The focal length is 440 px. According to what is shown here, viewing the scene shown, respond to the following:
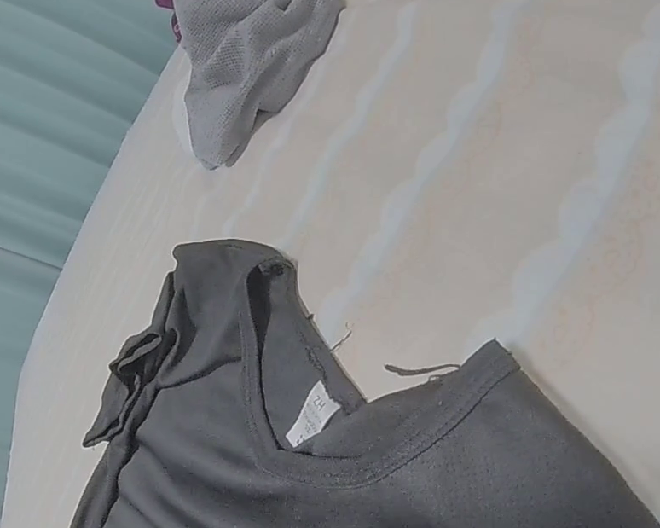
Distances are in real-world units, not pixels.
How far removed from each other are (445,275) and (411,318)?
0.021 meters

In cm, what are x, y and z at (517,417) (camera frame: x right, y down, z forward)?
(5.5, 4.1, 11.7)

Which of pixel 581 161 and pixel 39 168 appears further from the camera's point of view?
pixel 39 168

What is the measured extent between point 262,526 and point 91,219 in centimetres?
111.7

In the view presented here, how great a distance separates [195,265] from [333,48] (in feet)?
0.643

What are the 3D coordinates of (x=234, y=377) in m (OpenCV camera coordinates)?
(-0.055, 0.064, 0.242)

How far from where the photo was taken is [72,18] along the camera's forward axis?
1.219 metres

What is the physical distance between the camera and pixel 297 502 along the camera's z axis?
16.0cm

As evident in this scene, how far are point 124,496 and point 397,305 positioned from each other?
0.840 ft

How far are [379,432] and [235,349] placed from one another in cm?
12.3

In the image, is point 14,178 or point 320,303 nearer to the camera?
point 320,303

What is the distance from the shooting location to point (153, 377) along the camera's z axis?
1.016 ft

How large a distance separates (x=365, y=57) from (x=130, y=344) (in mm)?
260

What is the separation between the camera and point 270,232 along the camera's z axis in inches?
11.12

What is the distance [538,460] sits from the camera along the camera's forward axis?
107 millimetres

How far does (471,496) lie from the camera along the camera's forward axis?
0.115 m

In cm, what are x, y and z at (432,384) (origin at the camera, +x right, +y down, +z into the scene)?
(3.5, 3.9, 14.5)

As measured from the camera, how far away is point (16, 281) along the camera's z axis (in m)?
1.437

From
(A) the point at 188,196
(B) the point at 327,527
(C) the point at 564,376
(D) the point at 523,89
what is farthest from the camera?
(A) the point at 188,196

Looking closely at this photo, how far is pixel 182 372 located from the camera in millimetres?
283

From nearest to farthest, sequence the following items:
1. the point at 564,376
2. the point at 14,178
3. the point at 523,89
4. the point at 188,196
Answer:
the point at 564,376 < the point at 523,89 < the point at 188,196 < the point at 14,178

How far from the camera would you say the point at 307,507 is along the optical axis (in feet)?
0.509

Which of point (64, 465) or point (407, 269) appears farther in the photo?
point (64, 465)
